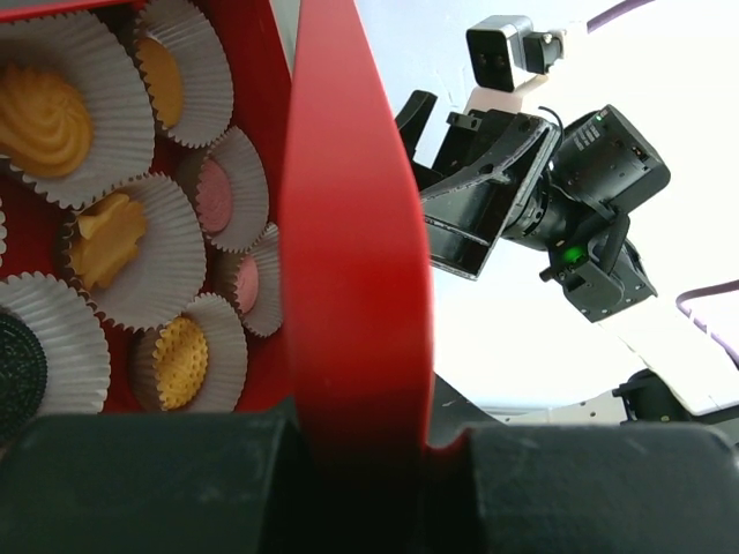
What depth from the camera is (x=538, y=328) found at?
0.874 meters

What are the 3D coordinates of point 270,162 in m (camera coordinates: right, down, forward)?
(-0.070, -0.077, 0.301)

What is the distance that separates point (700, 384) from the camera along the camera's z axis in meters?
0.436

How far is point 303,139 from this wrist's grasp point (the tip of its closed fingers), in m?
0.097

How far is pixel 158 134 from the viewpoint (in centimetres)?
22.9

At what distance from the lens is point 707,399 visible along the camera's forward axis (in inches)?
17.36

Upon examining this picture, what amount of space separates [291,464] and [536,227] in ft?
1.134

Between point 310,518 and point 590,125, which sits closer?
point 310,518

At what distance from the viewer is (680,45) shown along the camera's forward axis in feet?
1.889

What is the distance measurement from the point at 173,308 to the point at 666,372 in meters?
0.448

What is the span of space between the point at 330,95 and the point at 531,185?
0.226m

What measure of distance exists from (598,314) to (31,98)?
0.407 m

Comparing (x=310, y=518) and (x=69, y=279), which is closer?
(x=310, y=518)

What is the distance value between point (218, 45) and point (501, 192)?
18.6cm

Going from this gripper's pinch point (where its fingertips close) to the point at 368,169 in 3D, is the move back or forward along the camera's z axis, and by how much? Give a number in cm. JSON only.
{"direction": "back", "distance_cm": 9.2}

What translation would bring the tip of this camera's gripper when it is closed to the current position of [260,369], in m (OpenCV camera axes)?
(-0.072, 0.038, 0.130)

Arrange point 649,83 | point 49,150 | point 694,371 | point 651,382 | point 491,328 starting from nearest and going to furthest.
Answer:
1. point 49,150
2. point 694,371
3. point 651,382
4. point 649,83
5. point 491,328

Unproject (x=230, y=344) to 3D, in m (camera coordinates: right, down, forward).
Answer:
(-0.085, 0.039, 0.262)

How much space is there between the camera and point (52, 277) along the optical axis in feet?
0.515

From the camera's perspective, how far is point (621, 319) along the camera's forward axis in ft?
1.311

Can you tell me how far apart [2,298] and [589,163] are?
33.9 cm

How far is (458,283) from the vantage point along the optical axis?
85.6cm

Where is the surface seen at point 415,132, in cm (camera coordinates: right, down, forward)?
(3.0, -11.2, 34.5)

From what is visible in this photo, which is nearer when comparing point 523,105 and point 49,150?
point 49,150

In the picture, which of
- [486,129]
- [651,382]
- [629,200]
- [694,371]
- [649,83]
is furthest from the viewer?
[649,83]

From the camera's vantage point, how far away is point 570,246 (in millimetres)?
370

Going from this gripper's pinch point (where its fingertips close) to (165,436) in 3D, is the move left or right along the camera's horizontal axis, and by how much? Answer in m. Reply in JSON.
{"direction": "left", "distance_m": 0.017}
